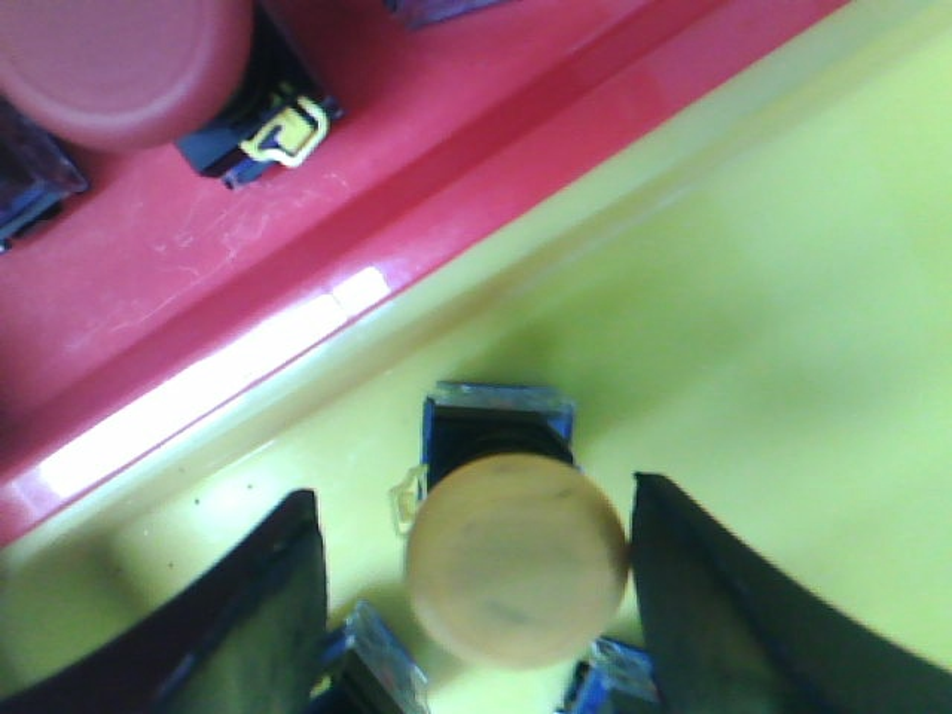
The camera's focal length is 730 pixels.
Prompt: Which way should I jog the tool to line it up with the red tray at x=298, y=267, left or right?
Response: left

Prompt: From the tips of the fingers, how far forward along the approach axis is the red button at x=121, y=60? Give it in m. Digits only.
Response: 0.013

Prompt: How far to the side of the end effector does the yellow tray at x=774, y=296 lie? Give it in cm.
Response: right 7.6

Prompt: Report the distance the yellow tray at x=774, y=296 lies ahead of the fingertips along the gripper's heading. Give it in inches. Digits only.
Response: 3.5

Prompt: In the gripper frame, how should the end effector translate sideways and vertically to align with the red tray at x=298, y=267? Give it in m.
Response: left 0.043 and up 0.027

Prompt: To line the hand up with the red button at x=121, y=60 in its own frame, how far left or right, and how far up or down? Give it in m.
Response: left 0.053 and up 0.071

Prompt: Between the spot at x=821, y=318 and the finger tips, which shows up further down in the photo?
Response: The finger tips.

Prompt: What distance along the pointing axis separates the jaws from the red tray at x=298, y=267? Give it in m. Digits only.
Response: 0.066

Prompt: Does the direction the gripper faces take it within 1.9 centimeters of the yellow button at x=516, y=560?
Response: Yes.

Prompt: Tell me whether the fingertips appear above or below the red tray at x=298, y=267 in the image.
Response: Below.

